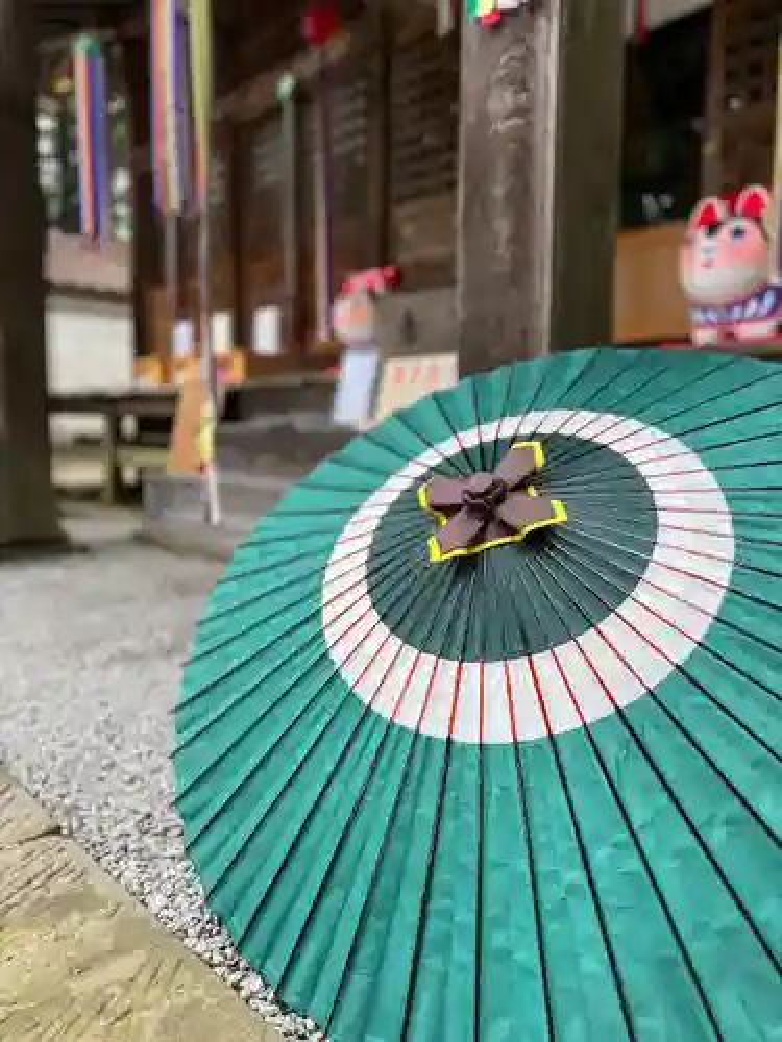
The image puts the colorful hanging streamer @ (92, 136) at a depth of 4.36 m.
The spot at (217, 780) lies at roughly 1.94 m from the camera.
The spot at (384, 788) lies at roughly 1.85 m from the camera.
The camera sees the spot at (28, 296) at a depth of 3.23 m.
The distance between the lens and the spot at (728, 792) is 1.78 m.
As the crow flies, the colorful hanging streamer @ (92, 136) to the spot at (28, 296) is 1.39 m.
